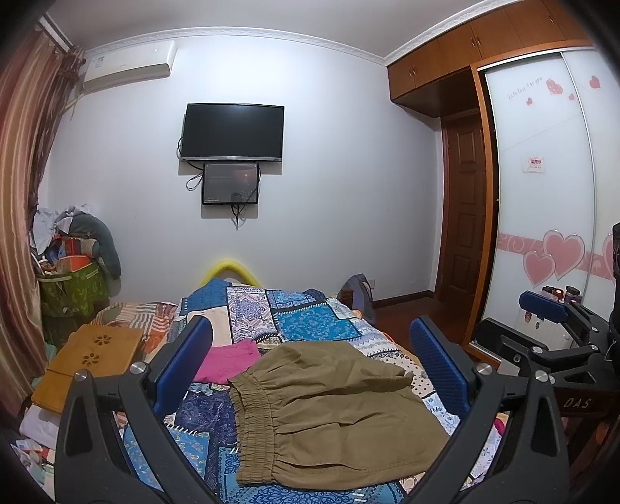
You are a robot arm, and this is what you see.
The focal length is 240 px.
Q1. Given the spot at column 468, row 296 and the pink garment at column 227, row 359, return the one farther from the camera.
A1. The spot at column 468, row 296

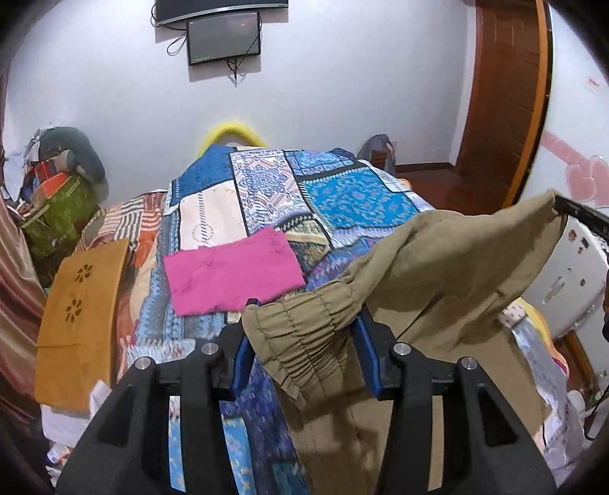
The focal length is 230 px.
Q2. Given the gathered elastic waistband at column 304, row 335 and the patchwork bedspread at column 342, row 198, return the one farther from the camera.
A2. The patchwork bedspread

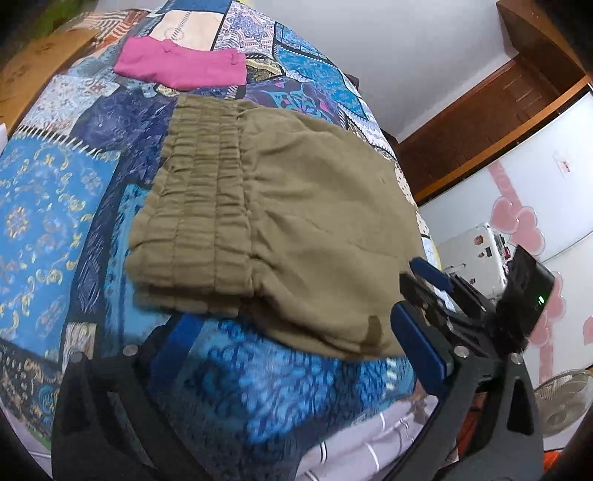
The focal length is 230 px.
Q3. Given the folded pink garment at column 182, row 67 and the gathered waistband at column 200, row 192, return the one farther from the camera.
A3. The folded pink garment

